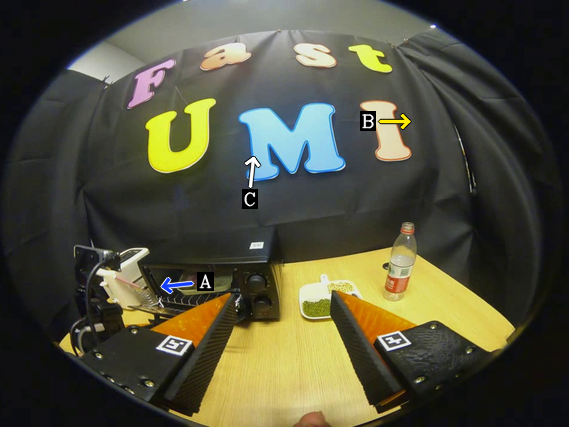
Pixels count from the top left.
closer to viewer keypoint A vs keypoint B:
keypoint A
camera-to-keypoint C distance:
570 mm
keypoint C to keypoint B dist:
626 mm
